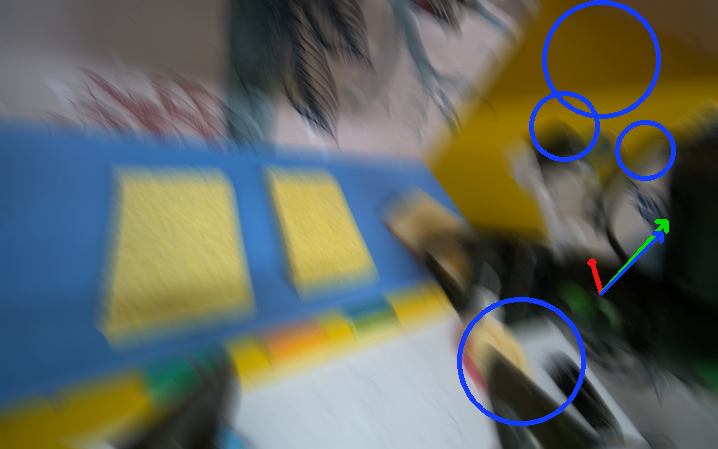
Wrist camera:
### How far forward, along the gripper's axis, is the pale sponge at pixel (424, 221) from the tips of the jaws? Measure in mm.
206

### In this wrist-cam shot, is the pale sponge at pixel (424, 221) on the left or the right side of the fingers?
right

